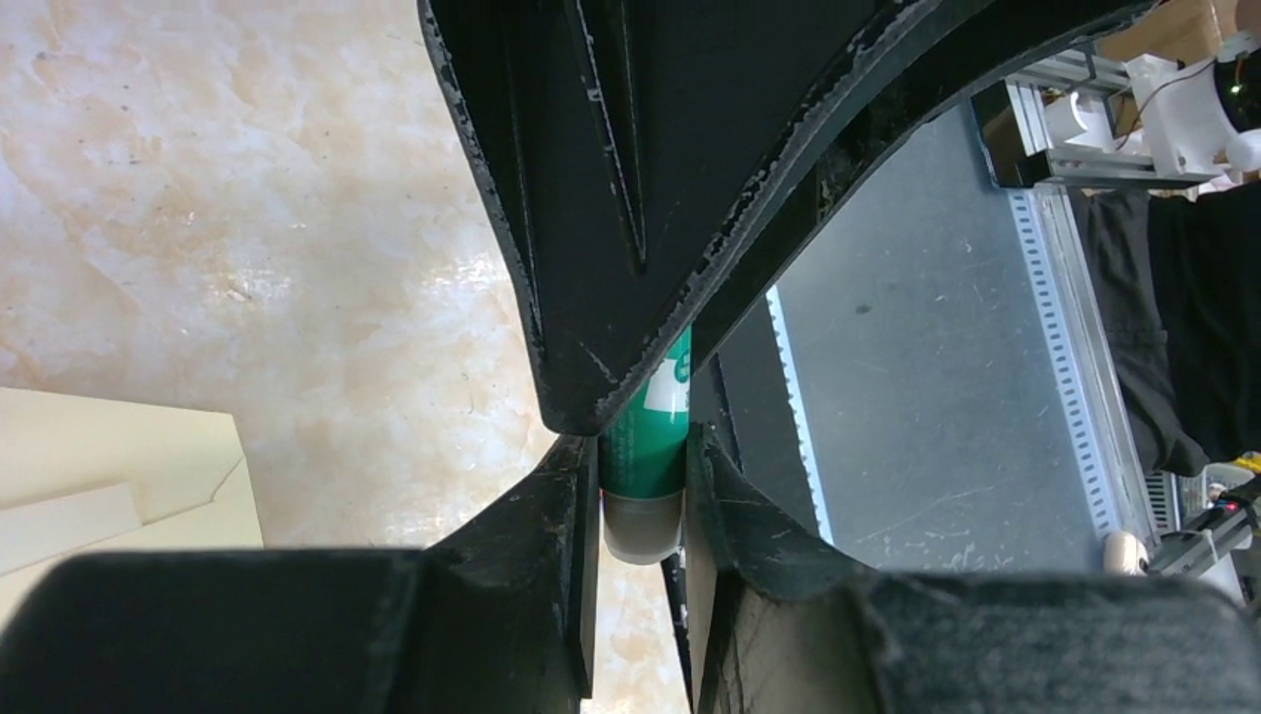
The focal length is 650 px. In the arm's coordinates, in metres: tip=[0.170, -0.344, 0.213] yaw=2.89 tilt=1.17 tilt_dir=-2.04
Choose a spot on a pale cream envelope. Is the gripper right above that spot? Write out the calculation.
Pale cream envelope: pixel (119, 476)
Spot straight below the gripper: (454, 482)
Error right in the picture ≈ -0.133 m
Error up in the picture ≈ -0.003 m
Picture right, in the arm's axes = (cos(yaw), sin(yaw)) = (cos(2.89), sin(2.89)) = (-0.969, 0.249)
Picture up, in the arm's axes = (-sin(yaw), cos(yaw)) = (-0.249, -0.969)
Move = error right × picture right + error up × picture up = -0.133 × (-0.969, 0.249) + (-0.003) × (-0.249, -0.969) = (0.130, -0.030) m
Target = tip + move = (0.170, -0.344) + (0.130, -0.030) = (0.300, -0.374) m
Length of the move = √(0.130² + (-0.030)²) = 0.133 m
Lined up (within 0.02 m)? 0.133 ≥ 0.02, so no
